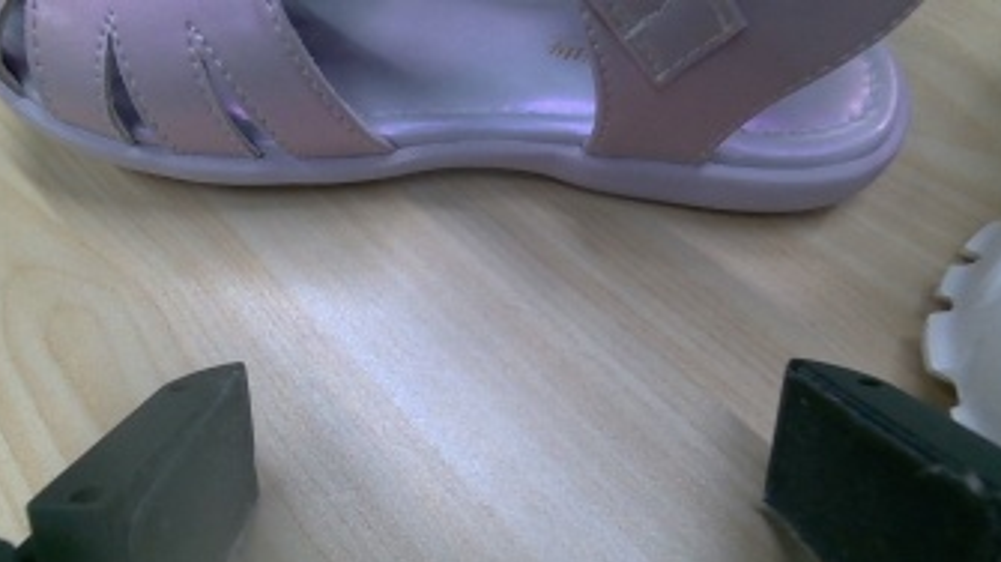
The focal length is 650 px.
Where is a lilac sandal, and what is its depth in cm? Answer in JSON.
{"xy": [706, 103], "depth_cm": 10.3}
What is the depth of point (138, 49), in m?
0.106
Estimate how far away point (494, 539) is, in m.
0.097
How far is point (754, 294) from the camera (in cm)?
11.7
